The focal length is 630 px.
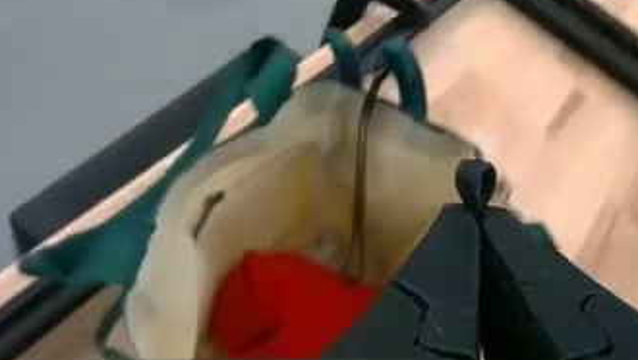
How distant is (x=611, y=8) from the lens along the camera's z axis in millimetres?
660

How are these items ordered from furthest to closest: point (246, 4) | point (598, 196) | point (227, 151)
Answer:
1. point (246, 4)
2. point (598, 196)
3. point (227, 151)

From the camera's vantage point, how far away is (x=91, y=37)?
156.5 cm

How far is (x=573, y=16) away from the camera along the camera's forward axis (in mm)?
624

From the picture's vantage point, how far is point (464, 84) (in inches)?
21.12

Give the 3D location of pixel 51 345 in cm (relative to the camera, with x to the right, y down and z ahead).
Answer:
(-14.0, 8.7, 36.8)

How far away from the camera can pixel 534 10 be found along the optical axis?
23.98 inches

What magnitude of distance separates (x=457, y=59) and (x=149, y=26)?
4.039 ft

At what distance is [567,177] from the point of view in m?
0.505

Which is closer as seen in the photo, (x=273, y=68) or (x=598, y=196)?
(x=273, y=68)

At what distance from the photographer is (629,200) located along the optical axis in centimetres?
50.7

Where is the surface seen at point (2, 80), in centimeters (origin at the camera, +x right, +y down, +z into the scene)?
(-67.3, -22.0, 145.2)

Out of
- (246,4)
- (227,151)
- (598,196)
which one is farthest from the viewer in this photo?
(246,4)

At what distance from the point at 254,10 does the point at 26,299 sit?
1.464 m

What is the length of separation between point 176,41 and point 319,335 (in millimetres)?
1407

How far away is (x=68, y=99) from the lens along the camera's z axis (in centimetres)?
145.8

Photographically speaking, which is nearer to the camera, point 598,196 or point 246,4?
point 598,196

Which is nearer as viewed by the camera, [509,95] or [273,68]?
[273,68]

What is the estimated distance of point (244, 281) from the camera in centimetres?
32.6

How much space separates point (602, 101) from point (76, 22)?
1355mm

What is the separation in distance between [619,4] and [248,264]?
56.7cm

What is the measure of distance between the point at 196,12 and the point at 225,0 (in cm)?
9.4

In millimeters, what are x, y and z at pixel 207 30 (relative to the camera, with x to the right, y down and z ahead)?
(-282, -390, 1656)
